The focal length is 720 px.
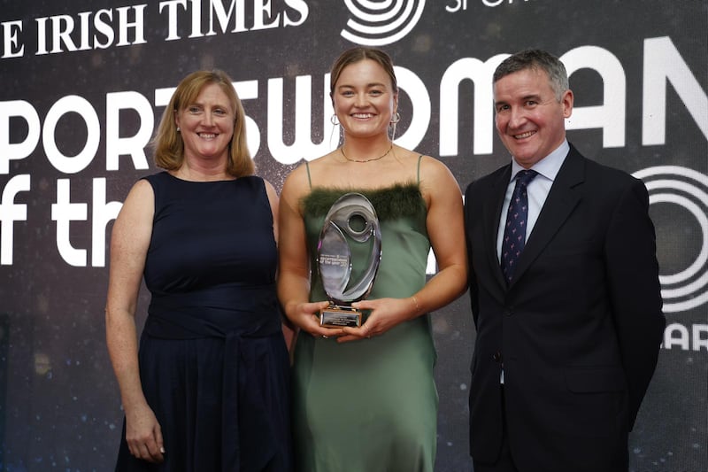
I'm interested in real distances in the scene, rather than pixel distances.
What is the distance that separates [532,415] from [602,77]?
1830 millimetres

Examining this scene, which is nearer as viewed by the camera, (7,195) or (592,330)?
(592,330)

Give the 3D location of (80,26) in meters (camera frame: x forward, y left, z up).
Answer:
(4.11, 1.56, 1.20)

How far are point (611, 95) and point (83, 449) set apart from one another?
3.39m

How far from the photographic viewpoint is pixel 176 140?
7.27 ft

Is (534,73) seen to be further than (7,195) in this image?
No

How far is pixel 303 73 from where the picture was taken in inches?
143

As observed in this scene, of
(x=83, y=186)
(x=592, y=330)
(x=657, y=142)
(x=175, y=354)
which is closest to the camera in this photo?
(x=592, y=330)

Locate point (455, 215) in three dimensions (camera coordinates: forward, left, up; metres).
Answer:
(2.03, -0.29, 0.06)

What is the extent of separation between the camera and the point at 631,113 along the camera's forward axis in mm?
3047

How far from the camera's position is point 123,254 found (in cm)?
206

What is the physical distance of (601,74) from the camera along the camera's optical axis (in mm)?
3082

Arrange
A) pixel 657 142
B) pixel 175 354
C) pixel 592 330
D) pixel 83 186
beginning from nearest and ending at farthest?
pixel 592 330 → pixel 175 354 → pixel 657 142 → pixel 83 186

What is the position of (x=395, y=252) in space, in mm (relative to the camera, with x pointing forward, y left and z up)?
(2016, -115, -47)

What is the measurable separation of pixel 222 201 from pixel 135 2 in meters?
2.33

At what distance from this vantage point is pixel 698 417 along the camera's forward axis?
301 cm

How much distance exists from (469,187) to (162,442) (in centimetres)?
113

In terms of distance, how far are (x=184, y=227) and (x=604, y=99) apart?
6.35 ft

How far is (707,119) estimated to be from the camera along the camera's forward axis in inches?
115

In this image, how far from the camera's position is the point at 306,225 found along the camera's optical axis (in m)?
2.07

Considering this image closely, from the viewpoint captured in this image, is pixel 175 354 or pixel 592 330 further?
pixel 175 354

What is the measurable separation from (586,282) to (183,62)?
282 centimetres

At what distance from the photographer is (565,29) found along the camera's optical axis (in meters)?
3.16
